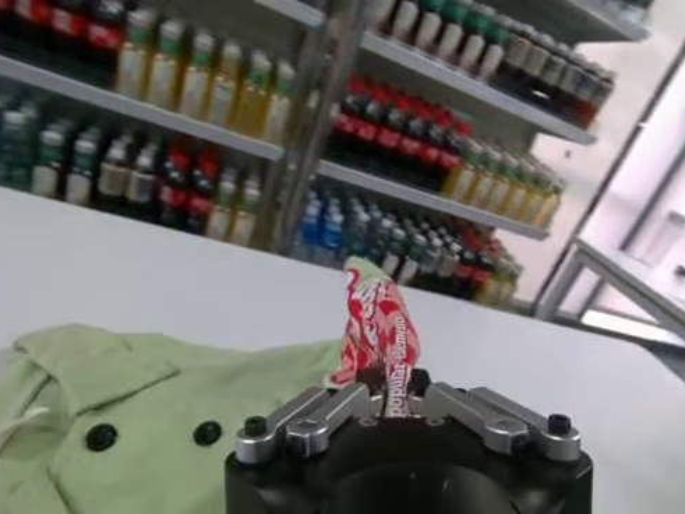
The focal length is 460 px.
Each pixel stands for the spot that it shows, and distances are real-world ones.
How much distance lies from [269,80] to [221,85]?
13.6 cm

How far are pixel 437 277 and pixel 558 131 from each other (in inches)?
25.00

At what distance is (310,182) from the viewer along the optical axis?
4.119 feet

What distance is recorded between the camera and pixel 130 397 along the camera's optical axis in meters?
0.307

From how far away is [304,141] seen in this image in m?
1.193

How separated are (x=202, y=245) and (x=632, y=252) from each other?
2664mm

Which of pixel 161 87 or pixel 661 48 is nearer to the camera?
pixel 161 87

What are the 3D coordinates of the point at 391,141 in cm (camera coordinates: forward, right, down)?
(137.6, 14.9, -34.5)

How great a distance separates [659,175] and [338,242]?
190.0 centimetres

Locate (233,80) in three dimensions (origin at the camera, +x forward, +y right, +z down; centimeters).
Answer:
(122.6, -28.5, -46.4)

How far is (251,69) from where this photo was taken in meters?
1.242

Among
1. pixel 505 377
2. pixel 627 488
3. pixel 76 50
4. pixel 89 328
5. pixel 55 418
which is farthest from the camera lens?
pixel 76 50

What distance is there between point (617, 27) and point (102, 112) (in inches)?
62.33

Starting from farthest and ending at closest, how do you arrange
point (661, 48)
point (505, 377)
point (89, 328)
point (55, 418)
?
1. point (661, 48)
2. point (505, 377)
3. point (89, 328)
4. point (55, 418)

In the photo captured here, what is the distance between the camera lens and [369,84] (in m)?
1.330

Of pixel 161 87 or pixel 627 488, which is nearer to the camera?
pixel 627 488

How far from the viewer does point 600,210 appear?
7.725ft

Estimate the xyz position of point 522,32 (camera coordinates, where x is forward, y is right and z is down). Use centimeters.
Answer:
(133.4, 53.7, -66.6)

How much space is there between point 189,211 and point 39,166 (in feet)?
1.220

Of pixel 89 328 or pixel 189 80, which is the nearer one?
pixel 89 328

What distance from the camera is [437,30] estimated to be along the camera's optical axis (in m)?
1.278

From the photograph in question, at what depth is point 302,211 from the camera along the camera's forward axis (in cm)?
133.1

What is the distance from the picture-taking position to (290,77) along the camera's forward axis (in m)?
1.253
